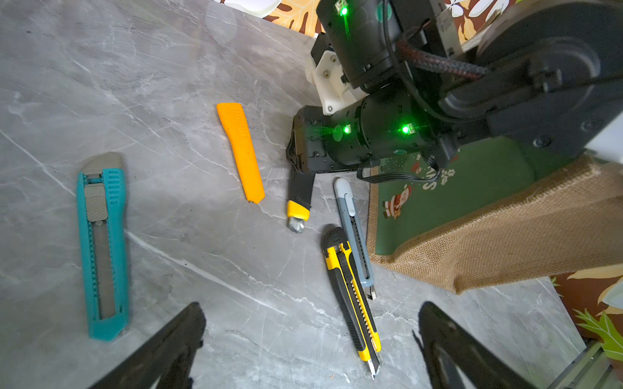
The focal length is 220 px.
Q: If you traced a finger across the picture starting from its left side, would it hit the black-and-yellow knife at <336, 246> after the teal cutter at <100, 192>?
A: yes
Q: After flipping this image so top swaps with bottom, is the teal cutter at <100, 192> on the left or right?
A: left
